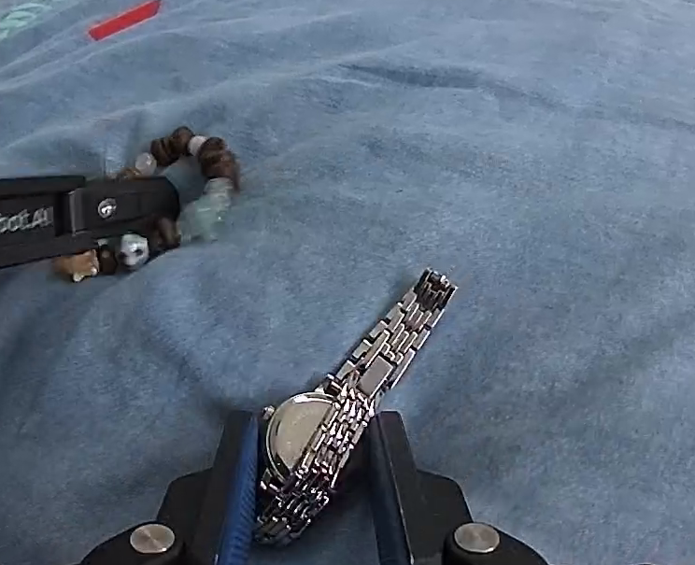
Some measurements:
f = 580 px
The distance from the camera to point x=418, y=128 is 6.9 inches.
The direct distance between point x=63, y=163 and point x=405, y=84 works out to 5.2 inches.
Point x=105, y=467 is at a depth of 4.6 inches.
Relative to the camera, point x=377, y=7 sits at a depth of 9.6 inches.
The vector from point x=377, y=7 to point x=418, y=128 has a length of 4.1 inches.
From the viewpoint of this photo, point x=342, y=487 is 4.3 inches away.
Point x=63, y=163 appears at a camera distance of 7.9 inches.
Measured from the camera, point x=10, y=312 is 6.1 inches away.
